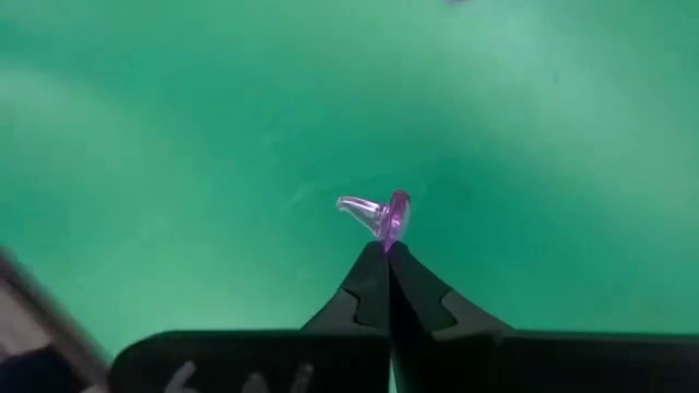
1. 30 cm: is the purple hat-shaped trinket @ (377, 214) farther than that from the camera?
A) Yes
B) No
B
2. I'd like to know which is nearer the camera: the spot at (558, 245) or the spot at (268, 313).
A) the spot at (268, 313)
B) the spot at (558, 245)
B
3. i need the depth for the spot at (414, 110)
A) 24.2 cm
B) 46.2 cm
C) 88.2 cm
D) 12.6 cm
D
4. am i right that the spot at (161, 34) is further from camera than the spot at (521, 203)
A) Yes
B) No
A
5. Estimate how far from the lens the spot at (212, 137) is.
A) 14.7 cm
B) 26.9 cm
A
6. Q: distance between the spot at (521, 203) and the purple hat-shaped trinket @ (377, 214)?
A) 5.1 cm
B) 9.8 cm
A
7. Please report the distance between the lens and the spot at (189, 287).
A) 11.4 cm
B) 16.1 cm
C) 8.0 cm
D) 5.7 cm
B
